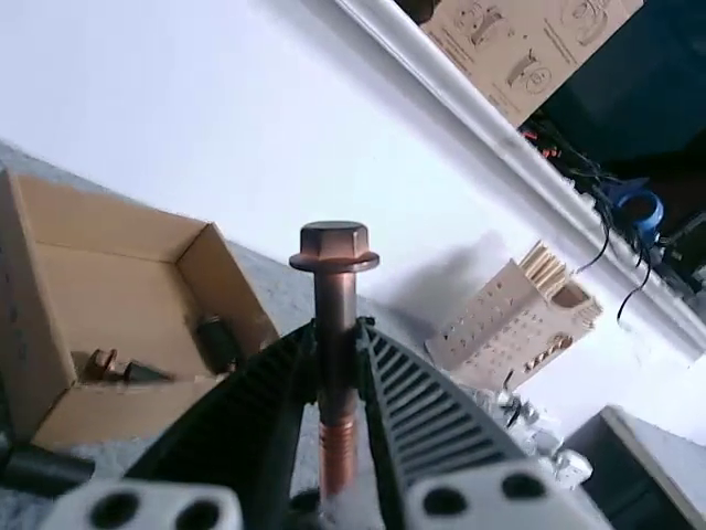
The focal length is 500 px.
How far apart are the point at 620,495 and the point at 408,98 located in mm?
965

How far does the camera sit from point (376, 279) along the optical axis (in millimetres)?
628

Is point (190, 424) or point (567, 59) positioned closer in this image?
point (190, 424)

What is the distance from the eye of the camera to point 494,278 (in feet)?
1.979

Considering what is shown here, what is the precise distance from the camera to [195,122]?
428 mm

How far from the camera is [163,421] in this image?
27.3cm

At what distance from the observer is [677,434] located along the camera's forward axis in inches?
53.25

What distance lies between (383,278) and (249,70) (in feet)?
1.002

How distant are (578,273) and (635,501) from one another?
0.569m

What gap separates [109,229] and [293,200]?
0.657ft

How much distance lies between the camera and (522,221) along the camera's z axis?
66.0 centimetres

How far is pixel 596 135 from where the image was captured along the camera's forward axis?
2.736ft

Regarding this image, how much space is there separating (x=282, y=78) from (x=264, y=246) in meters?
0.178

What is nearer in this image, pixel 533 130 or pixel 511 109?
pixel 511 109

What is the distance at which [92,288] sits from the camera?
326 mm

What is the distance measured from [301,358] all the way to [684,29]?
2.987 ft

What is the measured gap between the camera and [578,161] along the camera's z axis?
698 mm

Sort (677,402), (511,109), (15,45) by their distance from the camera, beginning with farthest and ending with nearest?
1. (677,402)
2. (511,109)
3. (15,45)

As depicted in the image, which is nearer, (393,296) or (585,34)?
(585,34)

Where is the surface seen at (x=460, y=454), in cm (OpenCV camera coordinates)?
(1.8, 3.3, 8.6)

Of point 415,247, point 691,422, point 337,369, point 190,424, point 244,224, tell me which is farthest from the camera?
point 691,422

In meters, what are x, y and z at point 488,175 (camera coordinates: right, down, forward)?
(0.158, -0.106, 0.586)

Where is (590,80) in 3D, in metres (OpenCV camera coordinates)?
(0.361, -0.282, 0.762)
